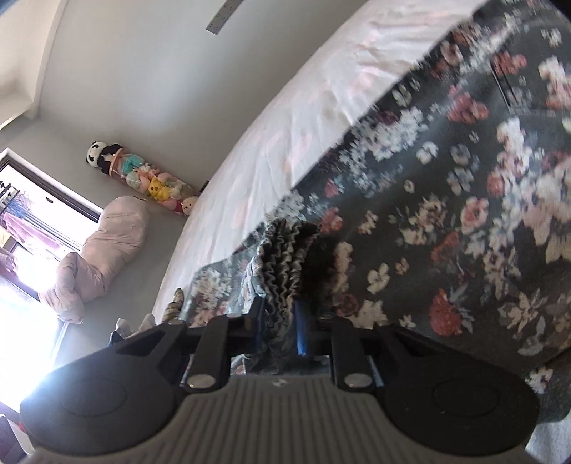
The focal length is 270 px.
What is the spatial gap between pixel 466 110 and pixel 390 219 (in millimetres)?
91

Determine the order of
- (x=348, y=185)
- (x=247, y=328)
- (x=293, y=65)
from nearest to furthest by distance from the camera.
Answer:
(x=247, y=328) < (x=348, y=185) < (x=293, y=65)

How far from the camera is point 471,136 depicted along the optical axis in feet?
0.39

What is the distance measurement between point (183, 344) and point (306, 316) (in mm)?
47

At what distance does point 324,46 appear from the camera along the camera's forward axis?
2.348ft

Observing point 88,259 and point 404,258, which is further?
point 88,259

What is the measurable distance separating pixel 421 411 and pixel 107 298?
1.76 meters

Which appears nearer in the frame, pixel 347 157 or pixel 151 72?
pixel 347 157

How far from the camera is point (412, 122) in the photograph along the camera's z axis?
17.5 centimetres

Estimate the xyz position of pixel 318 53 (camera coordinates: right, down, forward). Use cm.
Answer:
(11.7, -61.8, 71.9)

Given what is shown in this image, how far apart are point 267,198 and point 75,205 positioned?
78.80 inches

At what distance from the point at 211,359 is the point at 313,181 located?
0.704 ft

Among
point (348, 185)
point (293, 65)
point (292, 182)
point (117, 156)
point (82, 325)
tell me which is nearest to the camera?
point (348, 185)

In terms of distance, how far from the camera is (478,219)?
103 mm

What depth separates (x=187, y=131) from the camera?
1729mm

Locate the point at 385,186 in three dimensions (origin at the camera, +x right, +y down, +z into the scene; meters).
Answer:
(0.072, -0.038, 0.177)

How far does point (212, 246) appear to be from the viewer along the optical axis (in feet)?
1.69

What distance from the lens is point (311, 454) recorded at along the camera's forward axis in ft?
0.12

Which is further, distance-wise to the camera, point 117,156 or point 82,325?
point 117,156

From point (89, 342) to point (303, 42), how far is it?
2.16 m

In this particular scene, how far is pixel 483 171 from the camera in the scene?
0.352 feet

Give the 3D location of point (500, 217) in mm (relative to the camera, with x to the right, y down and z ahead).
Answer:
(99, -10, 91)

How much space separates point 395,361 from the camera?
63 millimetres
